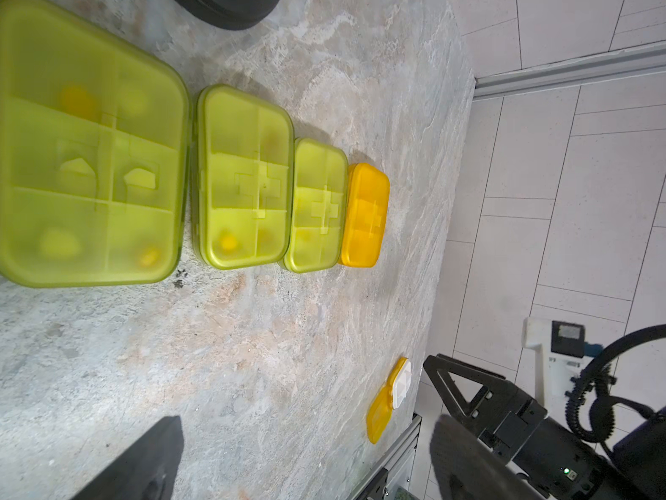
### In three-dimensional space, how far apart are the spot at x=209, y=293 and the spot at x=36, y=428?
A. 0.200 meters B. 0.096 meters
B. 0.096 meters

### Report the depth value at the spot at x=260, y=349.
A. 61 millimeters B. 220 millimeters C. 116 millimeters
B. 220 millimeters

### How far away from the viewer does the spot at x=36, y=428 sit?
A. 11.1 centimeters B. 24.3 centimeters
A. 11.1 centimeters

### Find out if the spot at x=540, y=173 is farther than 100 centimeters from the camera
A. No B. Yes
A. No

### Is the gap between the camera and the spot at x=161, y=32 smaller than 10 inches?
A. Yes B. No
A. Yes

